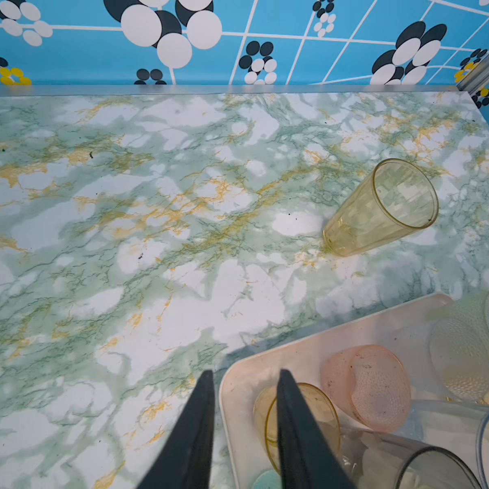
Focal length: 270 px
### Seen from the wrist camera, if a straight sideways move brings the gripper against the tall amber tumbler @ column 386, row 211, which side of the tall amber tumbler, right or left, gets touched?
left

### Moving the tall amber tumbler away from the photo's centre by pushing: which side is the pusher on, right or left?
left

